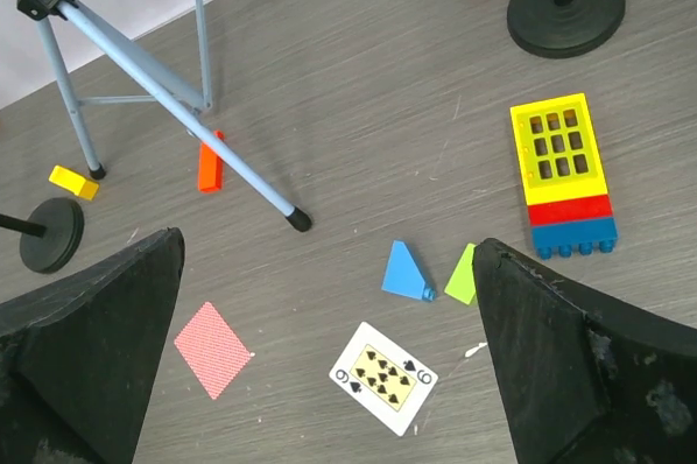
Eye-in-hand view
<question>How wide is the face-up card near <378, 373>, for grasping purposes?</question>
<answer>Probably around 0.087 metres.</answer>
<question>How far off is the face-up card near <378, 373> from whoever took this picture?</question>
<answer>The face-up card near <378, 373> sits about 0.470 metres away.</answer>
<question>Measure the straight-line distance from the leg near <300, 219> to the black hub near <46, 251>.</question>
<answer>Around 0.393 metres, point to point.</answer>
